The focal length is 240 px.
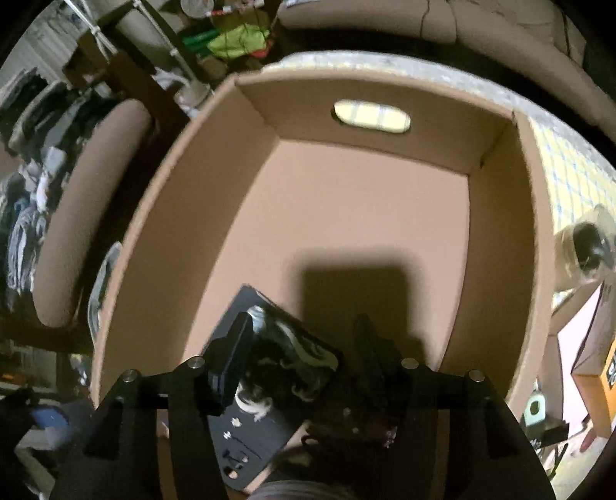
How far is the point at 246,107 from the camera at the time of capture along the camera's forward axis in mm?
173

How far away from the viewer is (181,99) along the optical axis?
693mm

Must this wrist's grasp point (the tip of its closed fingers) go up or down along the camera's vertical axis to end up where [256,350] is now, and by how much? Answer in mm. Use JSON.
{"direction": "down", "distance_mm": 28}

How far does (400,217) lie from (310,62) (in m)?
0.289

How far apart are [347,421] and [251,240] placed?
163mm

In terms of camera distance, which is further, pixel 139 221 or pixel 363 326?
pixel 139 221

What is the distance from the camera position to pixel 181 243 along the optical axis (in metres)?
0.159

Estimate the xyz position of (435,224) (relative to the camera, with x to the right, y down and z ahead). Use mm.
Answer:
(104, -24, 163)

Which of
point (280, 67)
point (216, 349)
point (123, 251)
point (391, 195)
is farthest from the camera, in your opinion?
point (280, 67)

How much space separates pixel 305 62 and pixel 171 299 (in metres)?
0.366

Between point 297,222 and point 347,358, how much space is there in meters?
0.113

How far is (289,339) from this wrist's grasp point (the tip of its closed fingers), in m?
0.025

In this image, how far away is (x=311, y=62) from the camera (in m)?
0.271

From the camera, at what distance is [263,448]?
125 mm

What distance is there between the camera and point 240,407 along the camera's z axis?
0.140 metres

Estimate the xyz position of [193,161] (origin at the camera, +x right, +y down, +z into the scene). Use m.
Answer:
(-0.078, -0.068, 0.148)

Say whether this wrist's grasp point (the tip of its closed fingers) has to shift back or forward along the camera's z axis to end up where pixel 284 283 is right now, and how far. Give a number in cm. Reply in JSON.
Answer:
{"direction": "forward", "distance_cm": 5.2}

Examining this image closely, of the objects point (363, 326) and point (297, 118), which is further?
point (297, 118)

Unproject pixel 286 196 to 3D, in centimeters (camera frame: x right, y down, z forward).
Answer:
(-1.4, -5.2, 20.4)

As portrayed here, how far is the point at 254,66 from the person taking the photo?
0.853 metres

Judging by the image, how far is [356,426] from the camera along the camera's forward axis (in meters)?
0.131

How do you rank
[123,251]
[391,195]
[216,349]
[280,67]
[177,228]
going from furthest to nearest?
1. [280,67]
2. [391,195]
3. [177,228]
4. [123,251]
5. [216,349]

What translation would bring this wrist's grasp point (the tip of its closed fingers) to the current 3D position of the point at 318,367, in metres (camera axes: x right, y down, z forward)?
(0.009, 0.033, 0.006)

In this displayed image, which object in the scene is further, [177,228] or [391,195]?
[391,195]

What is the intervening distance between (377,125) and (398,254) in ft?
0.345

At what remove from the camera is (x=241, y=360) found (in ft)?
0.291

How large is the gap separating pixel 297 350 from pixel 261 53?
116.9cm
